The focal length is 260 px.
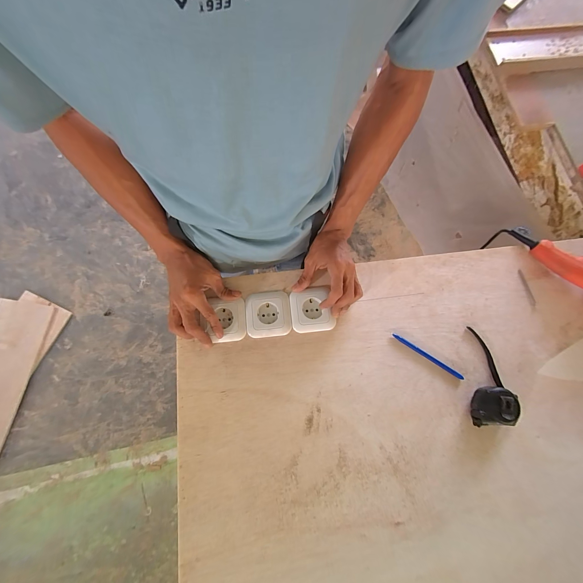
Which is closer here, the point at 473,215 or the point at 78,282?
the point at 473,215

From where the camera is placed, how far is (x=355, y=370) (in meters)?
0.460

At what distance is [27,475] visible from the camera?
107.2 cm

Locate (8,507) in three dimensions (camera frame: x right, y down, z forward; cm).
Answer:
(-113.7, 86.9, 106.0)

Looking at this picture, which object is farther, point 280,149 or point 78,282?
point 78,282

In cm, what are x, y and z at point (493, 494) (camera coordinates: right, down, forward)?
(31.5, 31.6, 41.1)

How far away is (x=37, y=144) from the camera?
1.389 metres

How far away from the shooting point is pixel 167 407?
3.802ft

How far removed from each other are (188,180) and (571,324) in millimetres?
678

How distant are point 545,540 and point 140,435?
128.4 cm

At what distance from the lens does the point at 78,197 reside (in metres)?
1.353

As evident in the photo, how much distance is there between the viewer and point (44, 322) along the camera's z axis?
1207mm

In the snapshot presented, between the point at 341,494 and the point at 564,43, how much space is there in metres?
1.184

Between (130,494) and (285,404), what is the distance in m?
1.114

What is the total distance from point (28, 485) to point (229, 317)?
132.3 centimetres

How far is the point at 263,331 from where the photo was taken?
47.0 centimetres

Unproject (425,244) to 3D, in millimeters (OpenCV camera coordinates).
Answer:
(609, -212, 1197)

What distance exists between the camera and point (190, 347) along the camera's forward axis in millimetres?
463

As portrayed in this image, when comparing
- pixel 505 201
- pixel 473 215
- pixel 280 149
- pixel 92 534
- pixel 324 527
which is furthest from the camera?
pixel 92 534

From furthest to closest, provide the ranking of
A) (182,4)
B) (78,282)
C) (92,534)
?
1. (78,282)
2. (92,534)
3. (182,4)

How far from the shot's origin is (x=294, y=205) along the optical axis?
38.4 cm

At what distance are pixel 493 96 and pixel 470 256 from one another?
2.117 ft

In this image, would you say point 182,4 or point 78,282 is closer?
point 182,4
